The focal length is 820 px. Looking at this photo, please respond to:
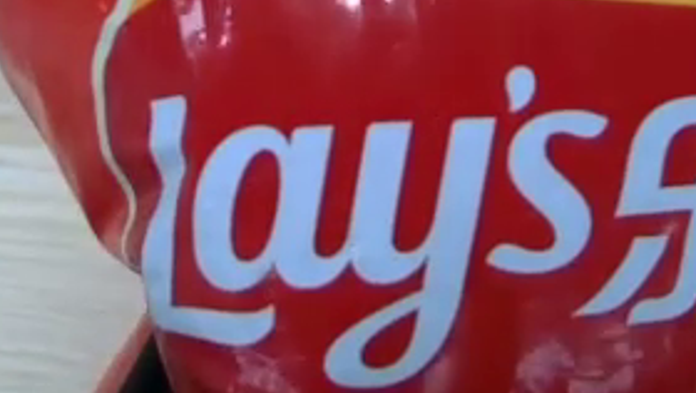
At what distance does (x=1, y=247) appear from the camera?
260mm

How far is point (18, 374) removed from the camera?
0.802ft

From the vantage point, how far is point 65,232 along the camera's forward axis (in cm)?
26.1

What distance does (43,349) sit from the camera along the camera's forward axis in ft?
0.811
